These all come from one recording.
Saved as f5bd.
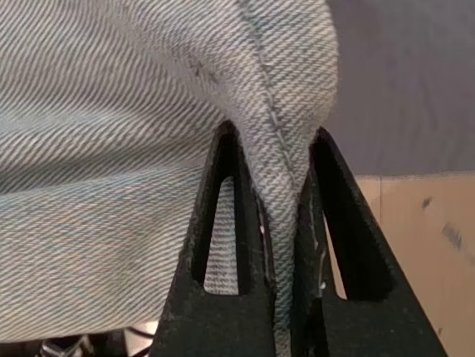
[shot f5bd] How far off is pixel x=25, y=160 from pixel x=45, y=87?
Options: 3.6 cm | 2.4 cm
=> 2.4 cm
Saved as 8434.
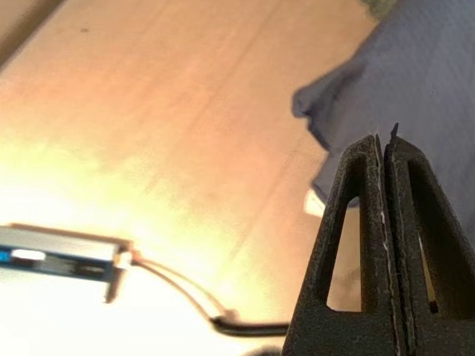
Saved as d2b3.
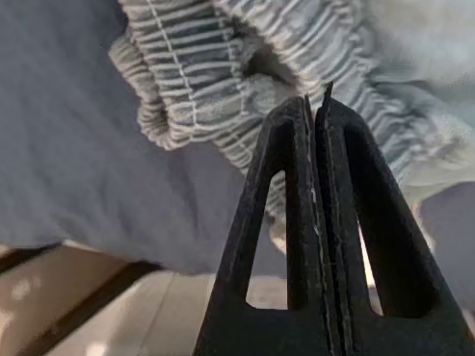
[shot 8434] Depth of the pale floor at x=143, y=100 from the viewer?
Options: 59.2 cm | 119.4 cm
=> 119.4 cm
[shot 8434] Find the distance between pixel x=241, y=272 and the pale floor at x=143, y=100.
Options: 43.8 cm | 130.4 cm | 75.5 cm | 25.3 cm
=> 43.8 cm
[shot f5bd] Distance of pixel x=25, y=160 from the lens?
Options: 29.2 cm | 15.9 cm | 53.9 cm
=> 15.9 cm
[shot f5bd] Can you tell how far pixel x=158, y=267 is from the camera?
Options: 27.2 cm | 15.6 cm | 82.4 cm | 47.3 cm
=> 15.6 cm
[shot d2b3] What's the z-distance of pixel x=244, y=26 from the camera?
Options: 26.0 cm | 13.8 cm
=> 26.0 cm
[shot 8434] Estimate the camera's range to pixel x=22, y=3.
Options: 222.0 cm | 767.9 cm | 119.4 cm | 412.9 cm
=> 119.4 cm
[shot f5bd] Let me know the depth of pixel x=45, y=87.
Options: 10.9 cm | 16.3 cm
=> 16.3 cm
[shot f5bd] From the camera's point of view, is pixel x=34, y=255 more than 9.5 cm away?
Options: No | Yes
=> Yes
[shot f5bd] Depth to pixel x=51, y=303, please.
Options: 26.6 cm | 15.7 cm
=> 15.7 cm
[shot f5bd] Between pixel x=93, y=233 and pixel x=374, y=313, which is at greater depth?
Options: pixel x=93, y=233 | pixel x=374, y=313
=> pixel x=93, y=233
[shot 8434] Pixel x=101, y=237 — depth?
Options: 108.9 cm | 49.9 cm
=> 108.9 cm
